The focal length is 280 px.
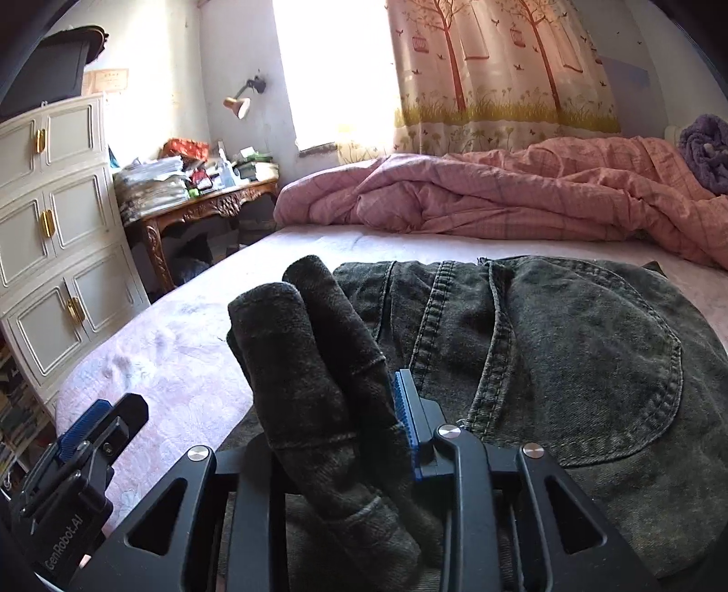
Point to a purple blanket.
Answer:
[705,150]

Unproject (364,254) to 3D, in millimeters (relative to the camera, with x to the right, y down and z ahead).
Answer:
(1, -93, 488)

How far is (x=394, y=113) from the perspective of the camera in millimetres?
1092

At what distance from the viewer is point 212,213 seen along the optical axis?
103.0cm

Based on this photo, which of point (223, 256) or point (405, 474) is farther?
point (223, 256)

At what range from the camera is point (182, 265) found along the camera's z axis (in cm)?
121.0

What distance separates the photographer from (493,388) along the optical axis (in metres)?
0.111

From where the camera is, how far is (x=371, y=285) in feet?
0.569

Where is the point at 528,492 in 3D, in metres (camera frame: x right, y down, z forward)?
(0.040, 0.044, 0.047)

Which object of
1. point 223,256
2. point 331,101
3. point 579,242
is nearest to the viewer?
point 579,242

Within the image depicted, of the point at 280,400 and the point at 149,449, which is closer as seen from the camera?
the point at 280,400

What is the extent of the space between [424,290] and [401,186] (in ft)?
1.586

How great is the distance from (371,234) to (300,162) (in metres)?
1.086

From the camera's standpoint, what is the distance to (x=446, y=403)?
0.376 feet

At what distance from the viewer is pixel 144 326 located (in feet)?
1.221

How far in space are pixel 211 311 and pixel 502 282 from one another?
37.9cm

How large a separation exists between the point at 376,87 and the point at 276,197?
2.680 feet

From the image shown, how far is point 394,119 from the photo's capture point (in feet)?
3.637
